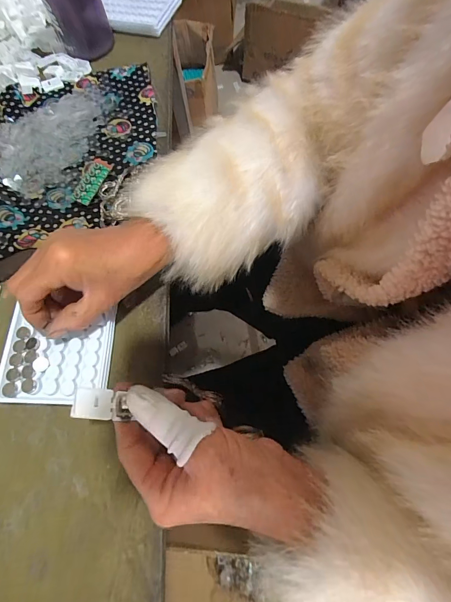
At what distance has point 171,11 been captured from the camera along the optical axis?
416 mm

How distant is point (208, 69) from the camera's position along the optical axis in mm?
906

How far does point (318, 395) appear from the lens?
0.396m

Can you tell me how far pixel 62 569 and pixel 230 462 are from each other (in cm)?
15.9

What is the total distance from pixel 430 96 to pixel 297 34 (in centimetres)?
124.5

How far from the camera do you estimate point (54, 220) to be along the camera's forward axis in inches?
13.29

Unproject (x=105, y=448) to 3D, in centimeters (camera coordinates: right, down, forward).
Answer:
(-9.9, 11.5, 28.0)

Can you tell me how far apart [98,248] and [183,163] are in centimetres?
10.0

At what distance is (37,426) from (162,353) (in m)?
0.120

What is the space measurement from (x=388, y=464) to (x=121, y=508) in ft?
0.628

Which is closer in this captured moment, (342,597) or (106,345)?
(342,597)

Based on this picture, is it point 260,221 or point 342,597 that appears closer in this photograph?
point 342,597

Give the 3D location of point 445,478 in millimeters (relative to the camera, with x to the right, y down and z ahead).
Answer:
(105, 83, 185)

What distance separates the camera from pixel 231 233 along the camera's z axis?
0.276 m

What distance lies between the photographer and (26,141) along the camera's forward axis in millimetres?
363

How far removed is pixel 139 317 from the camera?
1.013 feet

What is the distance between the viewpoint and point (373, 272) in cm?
25.8

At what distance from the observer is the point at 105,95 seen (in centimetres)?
38.7

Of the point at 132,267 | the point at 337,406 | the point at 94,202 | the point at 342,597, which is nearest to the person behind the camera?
the point at 342,597

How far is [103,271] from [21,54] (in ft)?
1.457

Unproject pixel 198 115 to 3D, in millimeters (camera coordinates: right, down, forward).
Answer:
(-90, -611, 994)

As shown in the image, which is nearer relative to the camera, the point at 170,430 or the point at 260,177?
the point at 170,430

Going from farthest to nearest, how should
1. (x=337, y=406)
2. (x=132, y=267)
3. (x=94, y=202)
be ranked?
(x=94, y=202), (x=337, y=406), (x=132, y=267)
